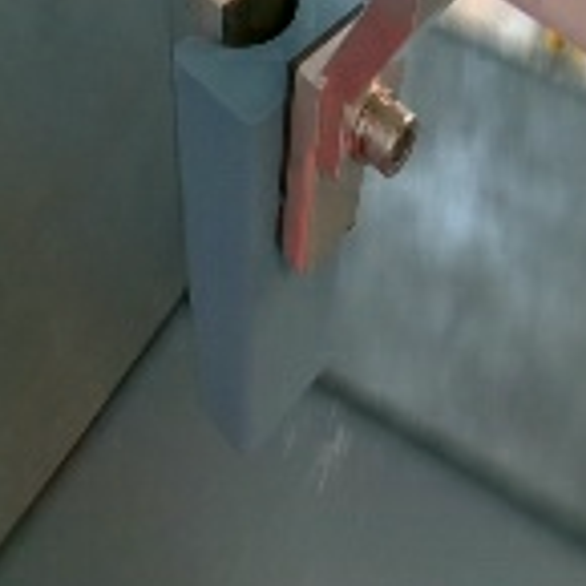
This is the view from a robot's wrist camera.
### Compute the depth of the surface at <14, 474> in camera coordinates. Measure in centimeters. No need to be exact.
32 cm.

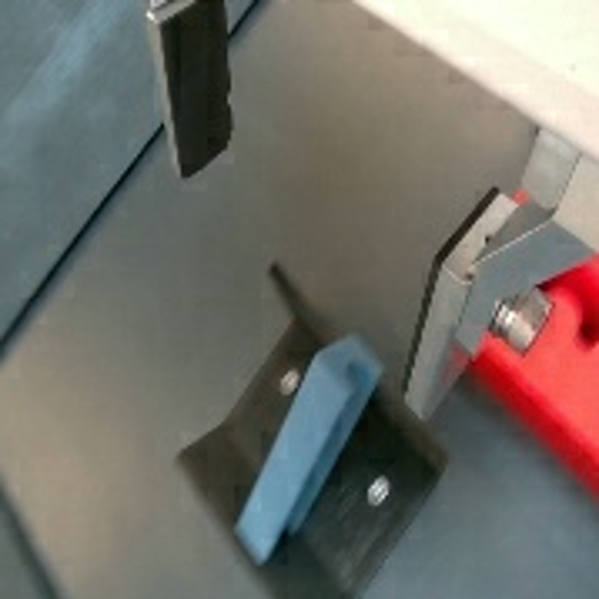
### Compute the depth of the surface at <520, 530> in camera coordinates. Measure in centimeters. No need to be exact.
30 cm.

